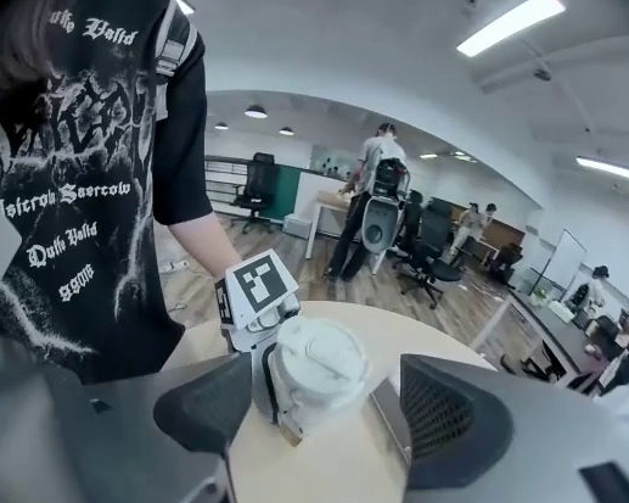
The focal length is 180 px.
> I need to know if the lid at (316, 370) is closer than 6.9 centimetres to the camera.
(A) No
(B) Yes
A
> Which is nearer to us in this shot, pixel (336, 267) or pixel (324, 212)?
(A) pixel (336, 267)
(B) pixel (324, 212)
A
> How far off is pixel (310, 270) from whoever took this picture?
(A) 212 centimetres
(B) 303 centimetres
A
